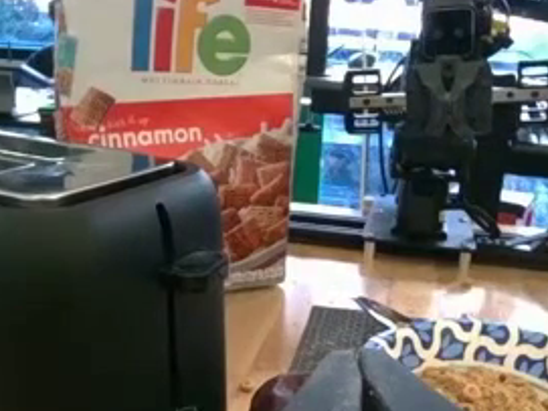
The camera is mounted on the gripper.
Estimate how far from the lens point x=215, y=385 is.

around 0.331 m

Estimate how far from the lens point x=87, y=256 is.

around 0.239 m

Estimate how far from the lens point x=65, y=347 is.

around 0.239 m

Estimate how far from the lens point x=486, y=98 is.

around 0.556 m

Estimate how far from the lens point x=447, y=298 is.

around 0.635 m

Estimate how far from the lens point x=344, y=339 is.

around 0.540 m

